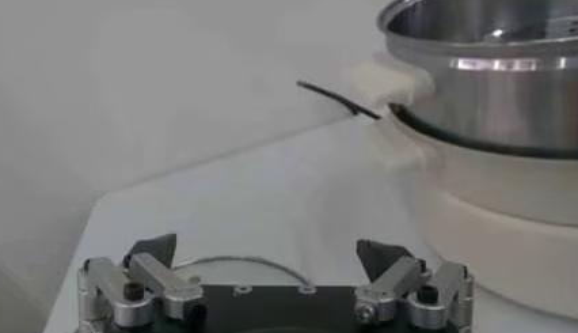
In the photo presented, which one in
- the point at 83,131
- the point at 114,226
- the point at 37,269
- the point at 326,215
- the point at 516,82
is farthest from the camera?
the point at 37,269

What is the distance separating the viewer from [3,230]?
0.722 meters

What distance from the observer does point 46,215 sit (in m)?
0.726

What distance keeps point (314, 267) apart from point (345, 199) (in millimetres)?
119

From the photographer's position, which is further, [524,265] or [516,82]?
[524,265]

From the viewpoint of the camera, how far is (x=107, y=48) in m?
0.628

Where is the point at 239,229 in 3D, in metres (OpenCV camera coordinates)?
(-0.063, 0.077, 0.556)

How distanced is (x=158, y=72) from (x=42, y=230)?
348 millimetres

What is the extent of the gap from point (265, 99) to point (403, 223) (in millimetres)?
316

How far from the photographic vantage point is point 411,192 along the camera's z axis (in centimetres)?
54.3

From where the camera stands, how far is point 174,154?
72.3 cm

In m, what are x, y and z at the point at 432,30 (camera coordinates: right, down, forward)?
(0.140, -0.134, 0.446)

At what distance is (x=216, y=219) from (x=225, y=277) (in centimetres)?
12.1

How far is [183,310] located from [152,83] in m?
0.574

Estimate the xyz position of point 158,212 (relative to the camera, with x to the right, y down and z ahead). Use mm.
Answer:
(-188, 66, 629)

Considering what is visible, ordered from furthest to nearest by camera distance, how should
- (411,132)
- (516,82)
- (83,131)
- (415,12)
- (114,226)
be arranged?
(83,131), (114,226), (415,12), (411,132), (516,82)

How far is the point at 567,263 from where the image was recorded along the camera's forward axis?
323mm

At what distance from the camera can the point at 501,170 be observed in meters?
0.310

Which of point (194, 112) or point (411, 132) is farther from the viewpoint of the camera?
point (194, 112)

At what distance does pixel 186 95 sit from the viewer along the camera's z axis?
0.684m

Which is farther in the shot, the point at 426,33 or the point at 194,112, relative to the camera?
the point at 194,112

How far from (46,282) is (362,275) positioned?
62.2 cm

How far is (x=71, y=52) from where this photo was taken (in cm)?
61.9
